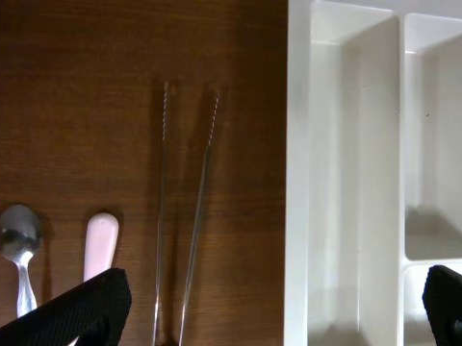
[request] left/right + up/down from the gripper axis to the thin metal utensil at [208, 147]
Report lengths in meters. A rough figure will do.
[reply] Left 0.06m, then down 0.02m
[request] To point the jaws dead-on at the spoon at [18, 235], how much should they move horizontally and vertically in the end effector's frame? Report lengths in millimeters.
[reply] Left 192mm, then down 70mm
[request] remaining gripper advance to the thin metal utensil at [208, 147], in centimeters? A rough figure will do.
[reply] 17cm
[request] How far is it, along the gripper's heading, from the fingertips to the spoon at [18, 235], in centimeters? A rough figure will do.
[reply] 11cm
